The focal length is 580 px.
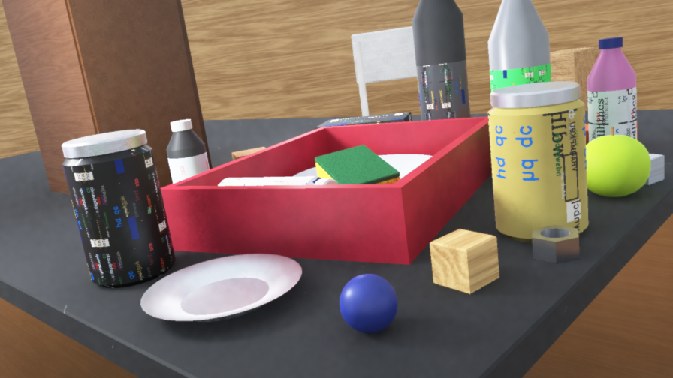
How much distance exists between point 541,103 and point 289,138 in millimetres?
990

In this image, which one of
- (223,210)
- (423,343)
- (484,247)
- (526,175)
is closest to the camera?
(423,343)

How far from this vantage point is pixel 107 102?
0.967m

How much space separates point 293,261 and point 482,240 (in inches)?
7.06

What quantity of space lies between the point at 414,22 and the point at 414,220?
1.788 ft

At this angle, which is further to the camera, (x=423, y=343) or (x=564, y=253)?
(x=564, y=253)

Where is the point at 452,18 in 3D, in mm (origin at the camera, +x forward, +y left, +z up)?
(970, -194, 286)

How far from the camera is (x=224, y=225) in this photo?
0.638 meters

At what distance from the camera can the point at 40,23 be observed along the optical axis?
997 millimetres

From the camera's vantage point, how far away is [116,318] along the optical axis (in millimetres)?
514

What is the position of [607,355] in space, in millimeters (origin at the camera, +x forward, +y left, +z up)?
(1410, -659, -406)

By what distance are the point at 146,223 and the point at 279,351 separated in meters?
0.236

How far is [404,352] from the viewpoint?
1.291 ft

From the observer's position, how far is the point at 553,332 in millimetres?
430

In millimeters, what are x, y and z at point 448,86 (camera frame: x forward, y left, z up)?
(993, -191, 176)

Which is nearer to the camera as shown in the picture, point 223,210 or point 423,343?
point 423,343

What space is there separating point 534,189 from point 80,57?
74.7cm

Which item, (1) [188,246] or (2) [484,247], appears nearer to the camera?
(2) [484,247]

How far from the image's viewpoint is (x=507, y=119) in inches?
21.04

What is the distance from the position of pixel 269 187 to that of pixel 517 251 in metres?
0.254

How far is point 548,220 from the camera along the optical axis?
54.1 centimetres

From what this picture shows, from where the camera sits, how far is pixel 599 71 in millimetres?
789

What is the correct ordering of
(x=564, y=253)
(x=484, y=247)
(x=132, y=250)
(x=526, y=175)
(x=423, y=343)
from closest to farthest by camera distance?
1. (x=423, y=343)
2. (x=484, y=247)
3. (x=564, y=253)
4. (x=526, y=175)
5. (x=132, y=250)
